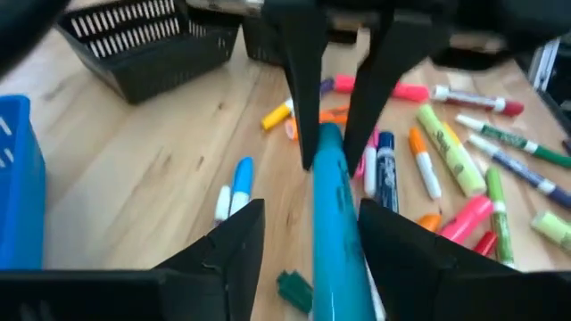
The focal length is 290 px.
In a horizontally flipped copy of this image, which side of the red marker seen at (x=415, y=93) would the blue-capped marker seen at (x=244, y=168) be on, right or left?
right

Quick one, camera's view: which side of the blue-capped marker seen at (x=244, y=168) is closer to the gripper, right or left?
right

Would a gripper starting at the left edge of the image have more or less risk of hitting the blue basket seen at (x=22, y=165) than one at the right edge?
more

